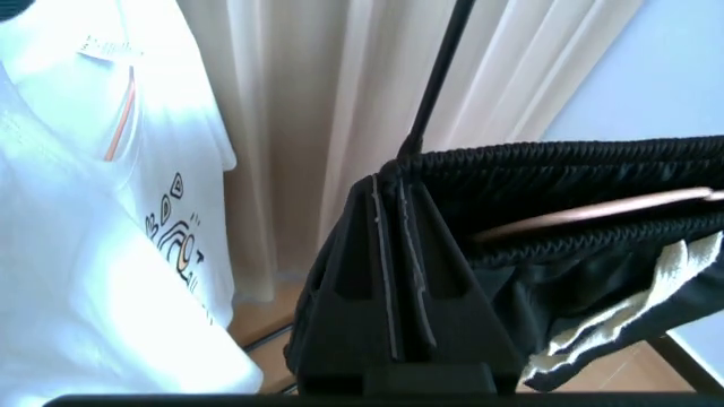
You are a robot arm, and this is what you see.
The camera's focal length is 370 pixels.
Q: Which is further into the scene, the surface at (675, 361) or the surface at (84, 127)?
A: The surface at (675, 361)
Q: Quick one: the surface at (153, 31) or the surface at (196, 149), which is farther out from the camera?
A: The surface at (196, 149)
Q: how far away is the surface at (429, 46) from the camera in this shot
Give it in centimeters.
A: Roughly 75.9 cm
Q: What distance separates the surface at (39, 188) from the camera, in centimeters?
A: Roughly 19.3 cm
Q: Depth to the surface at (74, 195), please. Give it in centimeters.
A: Roughly 21.8 cm
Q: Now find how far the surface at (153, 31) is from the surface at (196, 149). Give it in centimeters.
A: Roughly 16.1 cm
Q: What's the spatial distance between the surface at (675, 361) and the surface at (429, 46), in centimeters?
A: Roughly 138.2 cm
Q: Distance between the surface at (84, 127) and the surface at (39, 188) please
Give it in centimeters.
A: Roughly 7.0 cm
